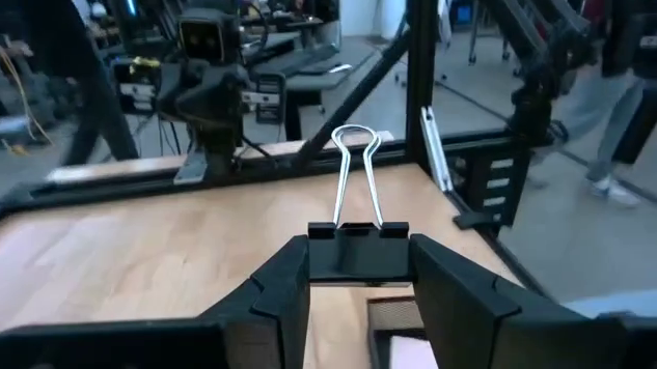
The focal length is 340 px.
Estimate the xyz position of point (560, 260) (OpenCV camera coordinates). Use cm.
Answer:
(107.0, 35.1, 152.3)

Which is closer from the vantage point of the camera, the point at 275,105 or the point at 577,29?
the point at 275,105

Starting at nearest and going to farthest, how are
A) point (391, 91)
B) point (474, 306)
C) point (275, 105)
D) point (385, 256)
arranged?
point (474, 306) → point (385, 256) → point (275, 105) → point (391, 91)

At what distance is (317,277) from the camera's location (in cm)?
9.7

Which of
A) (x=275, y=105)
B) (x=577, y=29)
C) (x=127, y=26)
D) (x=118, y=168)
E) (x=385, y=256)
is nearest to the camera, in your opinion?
(x=385, y=256)

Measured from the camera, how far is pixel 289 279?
0.242ft

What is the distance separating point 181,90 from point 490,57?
5853mm

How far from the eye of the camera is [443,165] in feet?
1.82

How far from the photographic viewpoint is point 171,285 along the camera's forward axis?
0.40m

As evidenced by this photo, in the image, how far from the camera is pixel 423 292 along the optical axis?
0.09 m

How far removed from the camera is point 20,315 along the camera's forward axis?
1.220ft

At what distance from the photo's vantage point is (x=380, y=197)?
538mm

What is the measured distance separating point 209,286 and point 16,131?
4.27 meters

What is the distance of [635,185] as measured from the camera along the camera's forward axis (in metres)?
2.02

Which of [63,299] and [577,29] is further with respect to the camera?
[577,29]

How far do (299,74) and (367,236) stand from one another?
3.351 feet

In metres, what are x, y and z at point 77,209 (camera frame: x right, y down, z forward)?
(-0.428, 0.043, 0.568)

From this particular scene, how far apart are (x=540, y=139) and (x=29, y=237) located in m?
0.89

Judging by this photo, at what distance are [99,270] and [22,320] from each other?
8.5 cm

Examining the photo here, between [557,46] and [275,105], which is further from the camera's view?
[557,46]

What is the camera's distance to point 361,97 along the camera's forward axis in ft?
1.86

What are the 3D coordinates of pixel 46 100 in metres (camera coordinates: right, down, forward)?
(-3.332, -0.998, 3.942)

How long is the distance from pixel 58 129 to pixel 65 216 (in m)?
4.28
